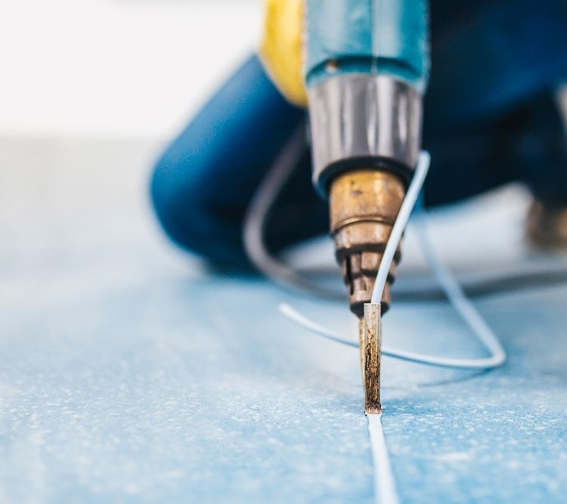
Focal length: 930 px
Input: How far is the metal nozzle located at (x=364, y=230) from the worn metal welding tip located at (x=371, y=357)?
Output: approximately 5.3 centimetres
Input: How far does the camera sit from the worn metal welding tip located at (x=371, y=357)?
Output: approximately 35.8 centimetres
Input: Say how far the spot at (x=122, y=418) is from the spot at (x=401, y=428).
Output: approximately 11.2 centimetres
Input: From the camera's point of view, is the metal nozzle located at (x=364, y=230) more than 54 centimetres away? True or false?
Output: false
